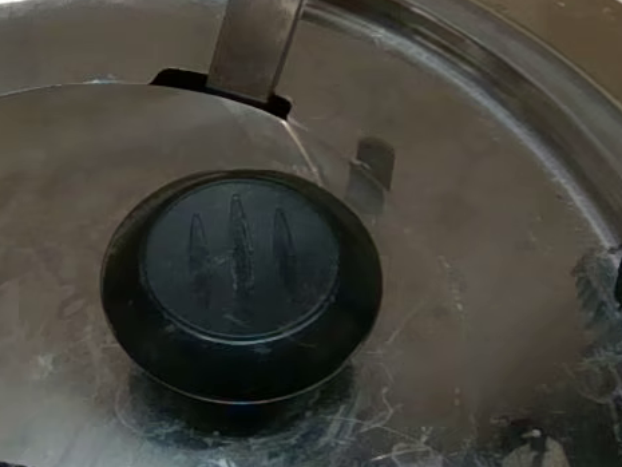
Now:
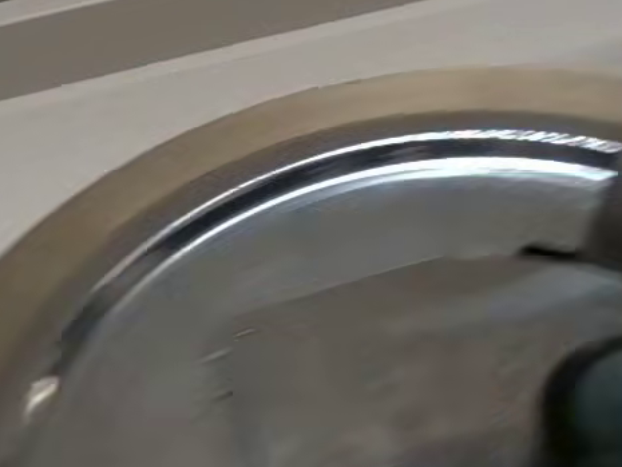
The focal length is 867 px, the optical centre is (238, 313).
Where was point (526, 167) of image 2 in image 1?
out of view
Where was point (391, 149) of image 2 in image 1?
out of view
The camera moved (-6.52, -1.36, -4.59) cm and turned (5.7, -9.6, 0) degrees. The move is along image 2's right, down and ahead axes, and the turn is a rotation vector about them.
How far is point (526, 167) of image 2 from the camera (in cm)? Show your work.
In image 1: out of view, so can't triangulate
Estimated depth ≈ 25.0 cm
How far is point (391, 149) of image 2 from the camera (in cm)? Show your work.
In image 1: out of view, so can't triangulate
Estimated depth ≈ 25.9 cm
